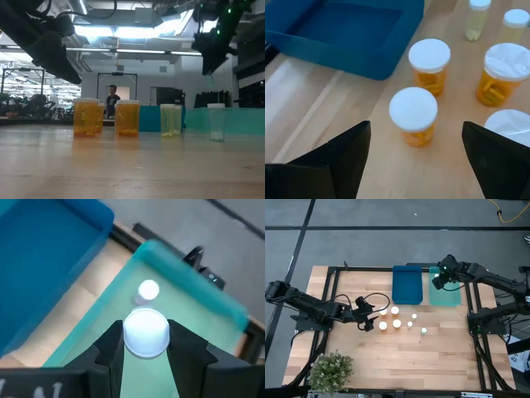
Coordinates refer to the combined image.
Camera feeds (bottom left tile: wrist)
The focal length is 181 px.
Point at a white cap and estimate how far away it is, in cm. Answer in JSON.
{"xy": [145, 344], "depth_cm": 9.2}
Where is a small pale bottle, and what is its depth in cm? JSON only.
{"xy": [145, 331], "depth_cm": 9.3}
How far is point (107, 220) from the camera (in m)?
0.278
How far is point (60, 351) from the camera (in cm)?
21.0
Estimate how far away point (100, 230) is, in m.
0.314
